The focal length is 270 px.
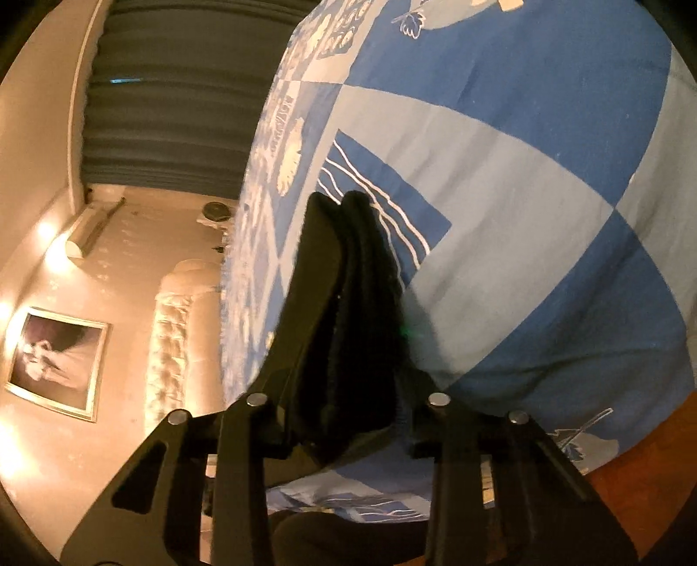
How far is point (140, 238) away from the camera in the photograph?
2275 mm

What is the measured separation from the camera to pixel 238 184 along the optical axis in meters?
2.866

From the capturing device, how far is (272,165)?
1.587ft

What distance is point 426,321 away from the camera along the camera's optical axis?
0.107 metres

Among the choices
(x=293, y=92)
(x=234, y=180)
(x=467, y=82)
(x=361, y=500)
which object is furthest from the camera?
(x=234, y=180)

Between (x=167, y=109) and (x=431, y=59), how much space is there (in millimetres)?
3224

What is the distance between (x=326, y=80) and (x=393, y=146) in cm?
20.6

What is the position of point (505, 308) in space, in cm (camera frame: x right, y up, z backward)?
(5.1, -0.8, -7.6)

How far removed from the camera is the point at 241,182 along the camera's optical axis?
9.343 ft

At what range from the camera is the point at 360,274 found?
0.130m

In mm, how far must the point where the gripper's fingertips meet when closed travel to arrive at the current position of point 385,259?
51

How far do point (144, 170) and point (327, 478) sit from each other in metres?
3.551

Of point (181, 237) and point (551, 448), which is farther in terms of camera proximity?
point (181, 237)

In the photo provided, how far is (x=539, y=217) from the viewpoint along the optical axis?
64 millimetres

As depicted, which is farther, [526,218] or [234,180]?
[234,180]

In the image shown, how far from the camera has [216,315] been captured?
172.5 centimetres

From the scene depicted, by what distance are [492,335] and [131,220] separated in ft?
11.913

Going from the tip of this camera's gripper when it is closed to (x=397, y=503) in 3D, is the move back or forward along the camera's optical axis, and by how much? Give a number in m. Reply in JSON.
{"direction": "forward", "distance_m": 0.061}

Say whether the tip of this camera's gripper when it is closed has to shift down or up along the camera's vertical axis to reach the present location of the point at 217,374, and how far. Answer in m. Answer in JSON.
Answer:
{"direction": "down", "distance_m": 0.531}

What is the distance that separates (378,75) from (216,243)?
9.036ft

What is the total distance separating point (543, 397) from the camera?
0.069 meters

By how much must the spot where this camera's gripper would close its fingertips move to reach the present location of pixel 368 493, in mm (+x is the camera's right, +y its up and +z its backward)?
(16, -147, -51)

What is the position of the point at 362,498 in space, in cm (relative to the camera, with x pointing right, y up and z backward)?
(1.3, -21.1, -19.8)

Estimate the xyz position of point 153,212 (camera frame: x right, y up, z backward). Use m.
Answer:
(-2.452, 0.871, -2.634)

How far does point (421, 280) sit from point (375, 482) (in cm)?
15.9

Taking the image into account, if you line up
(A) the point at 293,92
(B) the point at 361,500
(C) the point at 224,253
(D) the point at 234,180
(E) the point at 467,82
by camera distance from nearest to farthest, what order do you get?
1. (E) the point at 467,82
2. (B) the point at 361,500
3. (A) the point at 293,92
4. (C) the point at 224,253
5. (D) the point at 234,180

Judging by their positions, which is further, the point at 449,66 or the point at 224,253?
the point at 224,253
